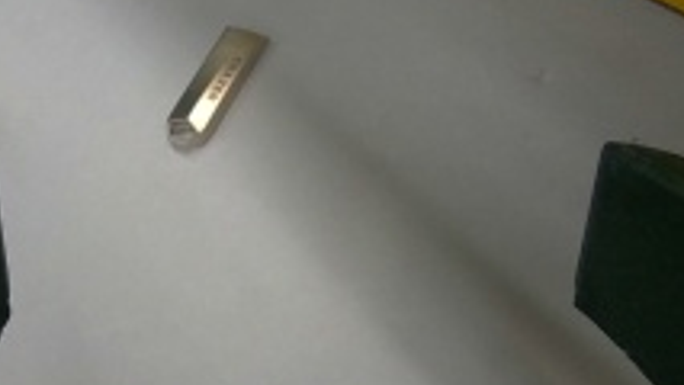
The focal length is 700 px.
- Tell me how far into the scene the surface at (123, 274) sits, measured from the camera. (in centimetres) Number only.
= 17.4
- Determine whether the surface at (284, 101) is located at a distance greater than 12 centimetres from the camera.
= yes
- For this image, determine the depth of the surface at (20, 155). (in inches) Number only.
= 7.7
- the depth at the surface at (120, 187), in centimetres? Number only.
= 18.5
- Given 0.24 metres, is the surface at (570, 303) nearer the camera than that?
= yes
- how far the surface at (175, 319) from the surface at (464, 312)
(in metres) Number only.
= 0.068
